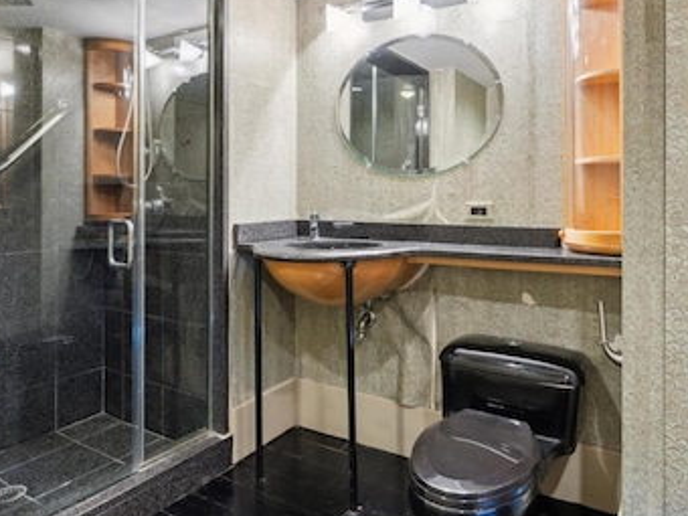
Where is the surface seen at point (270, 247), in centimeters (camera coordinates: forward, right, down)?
(214, -29, -6)

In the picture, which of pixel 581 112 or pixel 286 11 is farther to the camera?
pixel 286 11

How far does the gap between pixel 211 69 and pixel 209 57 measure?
52mm

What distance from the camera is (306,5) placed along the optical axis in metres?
2.47

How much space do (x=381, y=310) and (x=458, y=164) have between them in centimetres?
77

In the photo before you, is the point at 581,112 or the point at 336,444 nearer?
the point at 581,112

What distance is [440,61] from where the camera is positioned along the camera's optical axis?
210 cm

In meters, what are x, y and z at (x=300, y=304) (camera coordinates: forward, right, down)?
(2.66, -0.20, 0.22)

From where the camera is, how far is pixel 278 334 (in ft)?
8.44

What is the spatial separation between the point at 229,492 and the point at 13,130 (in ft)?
5.89

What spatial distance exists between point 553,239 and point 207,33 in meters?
1.71

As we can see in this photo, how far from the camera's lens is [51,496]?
6.66 feet

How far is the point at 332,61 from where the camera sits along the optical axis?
2.40 meters

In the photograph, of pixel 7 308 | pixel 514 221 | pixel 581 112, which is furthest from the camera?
pixel 7 308

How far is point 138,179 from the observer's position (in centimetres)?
216

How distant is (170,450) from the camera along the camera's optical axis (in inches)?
88.2

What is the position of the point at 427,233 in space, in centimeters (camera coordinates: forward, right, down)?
(222, 39, -12)

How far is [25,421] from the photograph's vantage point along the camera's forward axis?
251cm

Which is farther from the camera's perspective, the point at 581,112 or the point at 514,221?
the point at 514,221

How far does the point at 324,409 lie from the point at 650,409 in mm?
1583

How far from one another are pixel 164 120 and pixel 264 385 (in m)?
1.30

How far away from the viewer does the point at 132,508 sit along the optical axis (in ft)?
6.59

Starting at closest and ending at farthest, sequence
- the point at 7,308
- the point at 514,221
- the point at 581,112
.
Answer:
the point at 581,112 → the point at 514,221 → the point at 7,308
